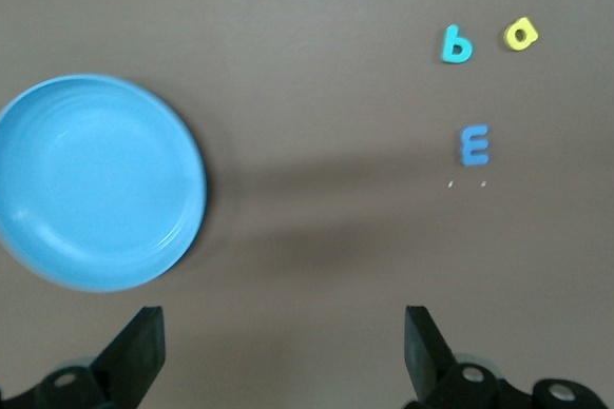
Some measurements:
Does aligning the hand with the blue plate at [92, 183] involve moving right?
nope
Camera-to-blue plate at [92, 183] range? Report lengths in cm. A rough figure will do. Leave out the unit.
38
